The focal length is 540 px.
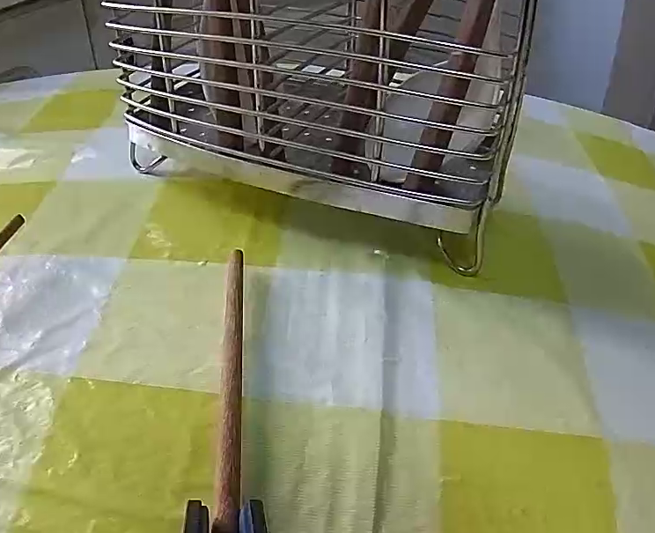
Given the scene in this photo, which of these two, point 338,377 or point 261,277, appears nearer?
point 338,377

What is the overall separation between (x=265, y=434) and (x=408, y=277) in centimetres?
8.3

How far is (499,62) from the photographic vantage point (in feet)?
0.543

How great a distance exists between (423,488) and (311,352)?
5.5 cm

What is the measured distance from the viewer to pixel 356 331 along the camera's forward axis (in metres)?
0.176

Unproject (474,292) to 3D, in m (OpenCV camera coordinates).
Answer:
(0.054, 0.008, 0.196)

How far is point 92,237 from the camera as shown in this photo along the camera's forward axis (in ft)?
0.684

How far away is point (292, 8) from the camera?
62.4 cm

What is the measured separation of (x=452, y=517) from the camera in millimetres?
130

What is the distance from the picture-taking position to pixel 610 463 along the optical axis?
14.5 centimetres

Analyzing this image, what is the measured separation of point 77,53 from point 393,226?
438 mm

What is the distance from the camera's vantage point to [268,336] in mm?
172

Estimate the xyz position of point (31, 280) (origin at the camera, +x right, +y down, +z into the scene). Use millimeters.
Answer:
(-113, 2, 188)

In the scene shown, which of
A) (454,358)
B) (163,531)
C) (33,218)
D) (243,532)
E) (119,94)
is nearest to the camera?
(243,532)

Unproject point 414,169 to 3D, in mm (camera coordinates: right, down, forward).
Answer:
(30, -33, 183)

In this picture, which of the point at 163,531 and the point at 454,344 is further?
the point at 454,344

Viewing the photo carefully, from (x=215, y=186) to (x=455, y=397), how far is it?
14.0 cm

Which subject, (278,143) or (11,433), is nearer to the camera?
(11,433)

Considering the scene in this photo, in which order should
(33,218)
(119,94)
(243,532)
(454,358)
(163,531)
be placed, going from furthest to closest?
1. (119,94)
2. (33,218)
3. (454,358)
4. (163,531)
5. (243,532)

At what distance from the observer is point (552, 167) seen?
280 mm

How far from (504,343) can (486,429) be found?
0.121 ft

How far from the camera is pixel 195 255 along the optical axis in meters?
0.201

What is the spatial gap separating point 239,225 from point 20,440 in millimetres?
118
